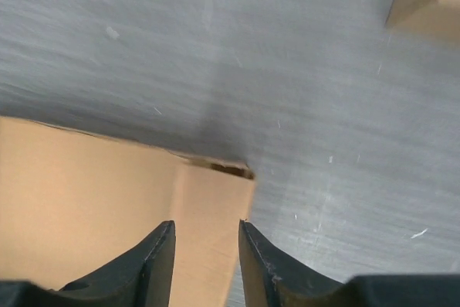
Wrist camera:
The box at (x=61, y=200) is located 20.1 cm from the end effector's fingertips.
